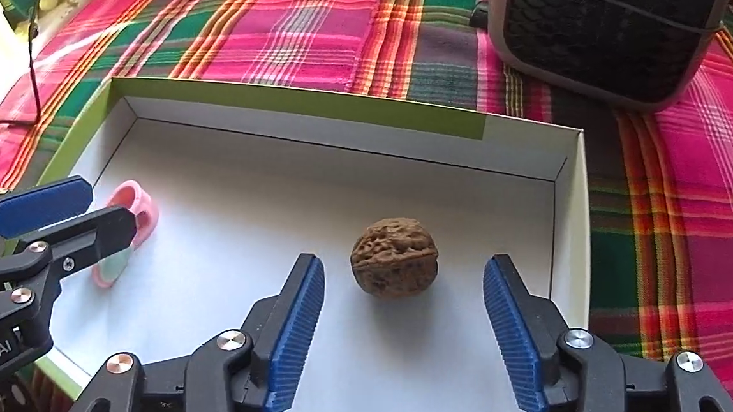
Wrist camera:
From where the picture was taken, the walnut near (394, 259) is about 12.4 centimeters away.
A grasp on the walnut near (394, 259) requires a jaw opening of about 2.9 centimeters.
